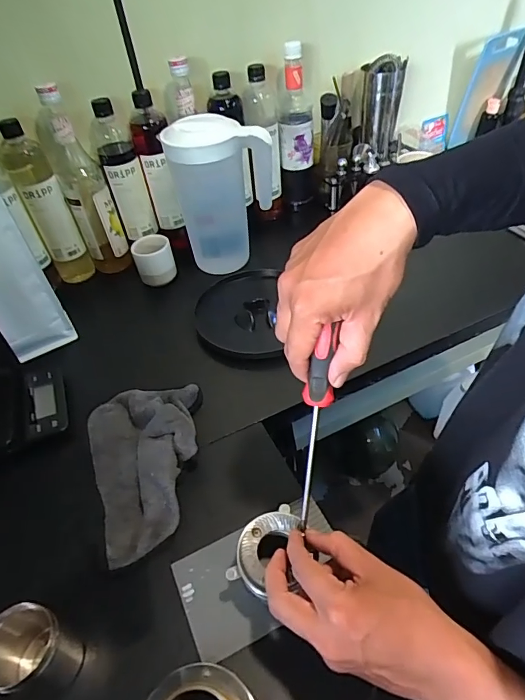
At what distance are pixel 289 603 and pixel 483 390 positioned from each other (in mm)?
230

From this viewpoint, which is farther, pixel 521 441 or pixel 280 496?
pixel 280 496

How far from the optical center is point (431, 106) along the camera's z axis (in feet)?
3.88

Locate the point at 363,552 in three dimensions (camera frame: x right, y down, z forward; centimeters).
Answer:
(8.1, 16.4, 35.0)

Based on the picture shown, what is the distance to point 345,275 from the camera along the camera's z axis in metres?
0.29

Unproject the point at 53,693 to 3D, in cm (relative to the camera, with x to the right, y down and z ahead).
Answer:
(-18.4, 30.3, 38.2)

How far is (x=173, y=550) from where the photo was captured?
0.45 meters

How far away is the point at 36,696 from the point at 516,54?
1.42 meters

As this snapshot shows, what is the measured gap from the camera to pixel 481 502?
0.30 metres

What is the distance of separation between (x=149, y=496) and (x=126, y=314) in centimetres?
37.3

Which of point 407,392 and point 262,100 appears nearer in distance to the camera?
point 262,100

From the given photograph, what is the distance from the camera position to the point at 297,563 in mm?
346

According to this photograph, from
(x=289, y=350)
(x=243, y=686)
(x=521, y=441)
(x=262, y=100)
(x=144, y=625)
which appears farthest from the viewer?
(x=262, y=100)

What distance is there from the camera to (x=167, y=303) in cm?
77.8

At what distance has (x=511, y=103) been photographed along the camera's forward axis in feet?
3.49

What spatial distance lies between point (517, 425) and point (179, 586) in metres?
0.34

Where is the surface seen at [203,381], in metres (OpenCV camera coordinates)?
(-0.093, 0.050, 0.686)

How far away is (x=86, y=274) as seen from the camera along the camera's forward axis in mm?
827

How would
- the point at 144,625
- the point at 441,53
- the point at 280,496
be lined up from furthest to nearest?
the point at 441,53, the point at 280,496, the point at 144,625

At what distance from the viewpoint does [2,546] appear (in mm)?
438

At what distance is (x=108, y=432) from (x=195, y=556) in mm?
202

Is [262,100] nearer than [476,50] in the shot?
Yes

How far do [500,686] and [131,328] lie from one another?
642 millimetres
